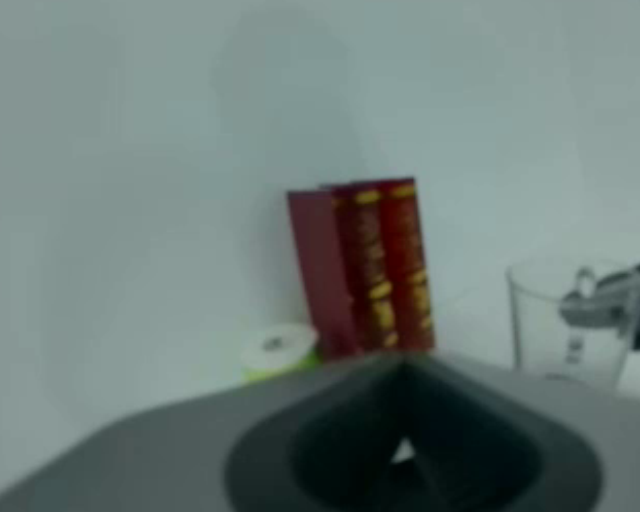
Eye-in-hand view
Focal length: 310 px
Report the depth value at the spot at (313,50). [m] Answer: 0.396 m
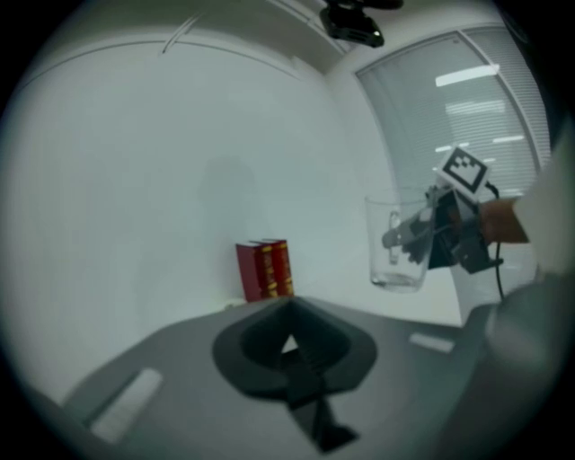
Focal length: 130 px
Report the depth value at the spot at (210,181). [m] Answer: 0.393 m
